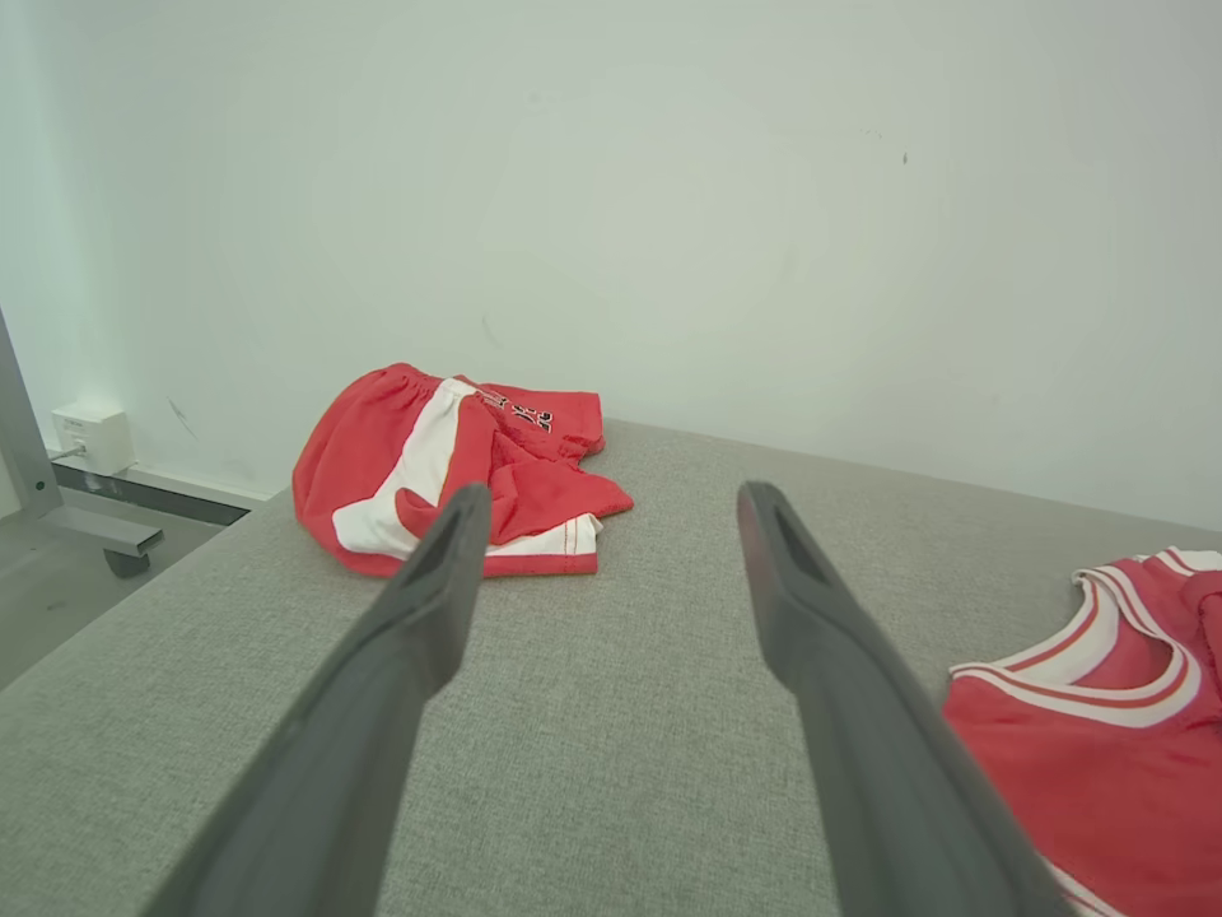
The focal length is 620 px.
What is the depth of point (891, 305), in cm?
60.5
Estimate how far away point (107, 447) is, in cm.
86.8
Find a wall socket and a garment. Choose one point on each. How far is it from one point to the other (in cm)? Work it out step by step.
Wall socket: pixel (93, 428), depth ≈ 84.7 cm
Garment: pixel (421, 434), depth ≈ 39.3 cm
Gap across the image ≈ 61.5 cm
Depth gap = 84.7 - 39.3 = 45.4 cm
Total distance = √(gap across the image² + depth gap²) = √(61.5² + 45.4²) = 76.4 cm
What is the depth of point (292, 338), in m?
0.761
